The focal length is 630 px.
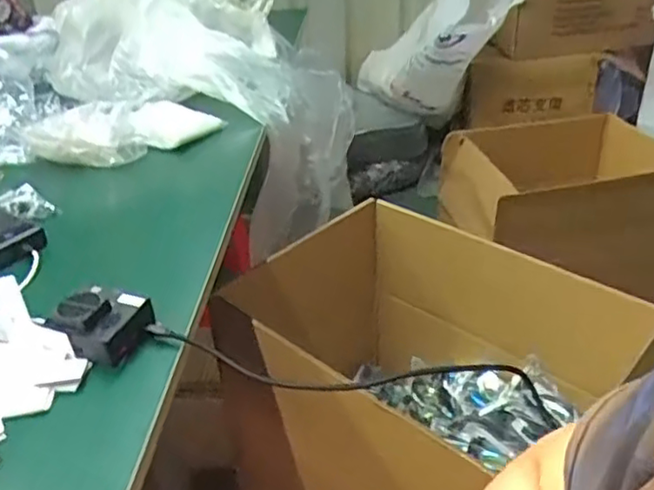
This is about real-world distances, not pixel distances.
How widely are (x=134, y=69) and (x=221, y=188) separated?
277 mm

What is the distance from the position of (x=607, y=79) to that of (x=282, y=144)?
176.4 centimetres

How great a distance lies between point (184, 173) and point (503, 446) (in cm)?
65.0

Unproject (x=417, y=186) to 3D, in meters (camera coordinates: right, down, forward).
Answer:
(0.351, -0.229, 2.478)

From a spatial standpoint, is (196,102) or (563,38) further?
(563,38)

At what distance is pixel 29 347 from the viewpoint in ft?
1.945

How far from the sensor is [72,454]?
50.6 cm

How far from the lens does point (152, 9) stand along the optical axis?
3.976 feet

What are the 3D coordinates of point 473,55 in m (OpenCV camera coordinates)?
(0.492, -0.638, 2.132)

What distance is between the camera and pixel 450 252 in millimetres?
995

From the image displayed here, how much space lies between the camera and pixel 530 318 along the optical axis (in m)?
0.955

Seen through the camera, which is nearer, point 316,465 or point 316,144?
point 316,465

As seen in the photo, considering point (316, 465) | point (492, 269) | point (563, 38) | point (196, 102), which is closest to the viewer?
point (316, 465)

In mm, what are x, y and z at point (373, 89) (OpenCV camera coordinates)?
(177, -595, 2420)

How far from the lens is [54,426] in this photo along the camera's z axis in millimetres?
526

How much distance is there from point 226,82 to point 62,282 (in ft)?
1.539

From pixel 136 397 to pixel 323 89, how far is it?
0.770 m

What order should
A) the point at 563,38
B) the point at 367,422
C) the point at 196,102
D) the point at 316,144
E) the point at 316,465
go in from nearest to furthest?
the point at 367,422
the point at 316,465
the point at 196,102
the point at 316,144
the point at 563,38

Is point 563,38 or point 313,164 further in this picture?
point 563,38

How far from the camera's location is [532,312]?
0.946 m

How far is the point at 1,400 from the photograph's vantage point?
0.543 metres

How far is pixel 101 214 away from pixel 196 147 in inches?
7.54

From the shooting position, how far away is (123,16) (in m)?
1.207
